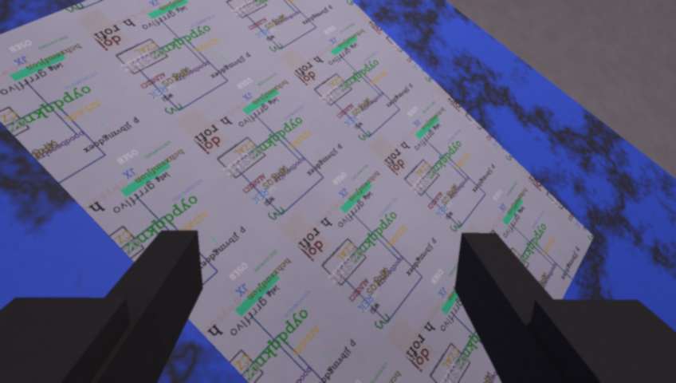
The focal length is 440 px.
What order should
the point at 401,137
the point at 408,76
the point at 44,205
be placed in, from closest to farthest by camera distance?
the point at 44,205 < the point at 401,137 < the point at 408,76

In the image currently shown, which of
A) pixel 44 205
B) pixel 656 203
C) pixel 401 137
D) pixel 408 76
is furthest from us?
pixel 656 203

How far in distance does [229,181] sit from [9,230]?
90 mm

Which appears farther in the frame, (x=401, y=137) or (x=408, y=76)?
(x=408, y=76)

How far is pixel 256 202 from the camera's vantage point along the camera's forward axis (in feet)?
0.708

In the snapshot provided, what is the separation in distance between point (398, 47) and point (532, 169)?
0.121m

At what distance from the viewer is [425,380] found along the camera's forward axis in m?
0.209

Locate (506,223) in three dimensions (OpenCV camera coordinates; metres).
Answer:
(0.102, 0.019, 0.265)

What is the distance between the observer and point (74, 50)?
8.47 inches

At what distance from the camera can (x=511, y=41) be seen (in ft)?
5.807

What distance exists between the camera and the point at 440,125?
0.916 ft

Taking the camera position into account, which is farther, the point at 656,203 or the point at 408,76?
the point at 656,203

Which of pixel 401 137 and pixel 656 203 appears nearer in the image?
pixel 401 137

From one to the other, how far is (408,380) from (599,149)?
0.760 feet

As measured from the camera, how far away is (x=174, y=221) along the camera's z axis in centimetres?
19.9

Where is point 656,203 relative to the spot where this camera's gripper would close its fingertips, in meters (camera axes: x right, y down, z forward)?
(0.236, -0.011, 0.194)

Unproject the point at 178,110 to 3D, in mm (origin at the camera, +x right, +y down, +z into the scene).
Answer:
(-80, -41, 221)

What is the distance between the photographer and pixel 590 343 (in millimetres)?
72

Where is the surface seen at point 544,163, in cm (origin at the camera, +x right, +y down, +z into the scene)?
(14.0, -1.9, 29.9)

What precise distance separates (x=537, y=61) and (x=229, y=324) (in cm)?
189.4

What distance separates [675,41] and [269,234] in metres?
2.805

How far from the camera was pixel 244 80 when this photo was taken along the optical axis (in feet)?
0.793

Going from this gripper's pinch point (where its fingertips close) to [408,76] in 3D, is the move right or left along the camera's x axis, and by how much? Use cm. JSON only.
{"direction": "right", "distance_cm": 4.8}

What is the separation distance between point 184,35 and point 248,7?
4.6 centimetres

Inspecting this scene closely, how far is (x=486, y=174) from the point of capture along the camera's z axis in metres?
0.276

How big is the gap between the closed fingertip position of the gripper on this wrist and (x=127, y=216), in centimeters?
11.0
